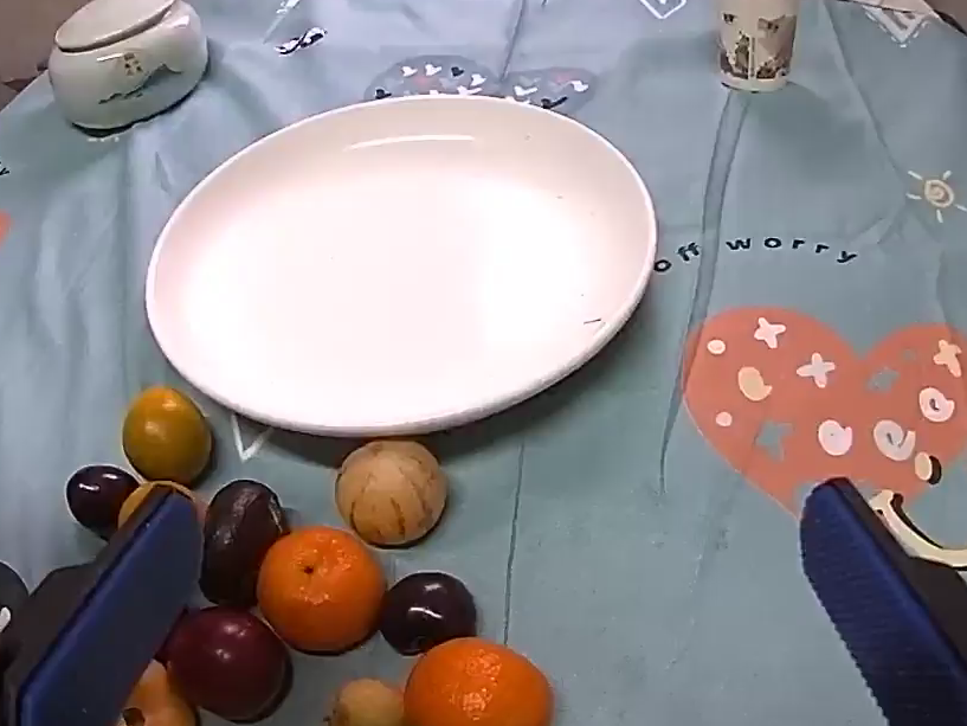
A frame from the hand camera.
Does the speckled tan fruit @ (x=391, y=488) stretch wider than 17 millimeters? True or false?
true
between the white oval plate @ (x=410, y=263) and the speckled tan fruit @ (x=391, y=488) which is further from camera
the white oval plate
